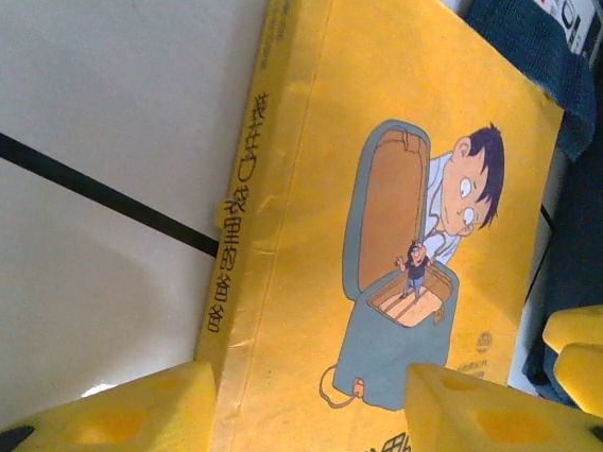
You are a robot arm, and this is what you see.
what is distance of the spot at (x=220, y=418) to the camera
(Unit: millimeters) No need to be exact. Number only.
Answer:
100
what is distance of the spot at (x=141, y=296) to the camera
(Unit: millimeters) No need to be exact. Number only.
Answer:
96
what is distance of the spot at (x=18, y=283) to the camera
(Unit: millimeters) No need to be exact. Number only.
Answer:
80
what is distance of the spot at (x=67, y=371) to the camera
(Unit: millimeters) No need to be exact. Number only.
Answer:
89
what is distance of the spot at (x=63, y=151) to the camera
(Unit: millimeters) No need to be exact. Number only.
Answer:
80
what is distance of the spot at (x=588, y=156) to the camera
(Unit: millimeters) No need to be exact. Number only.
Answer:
227
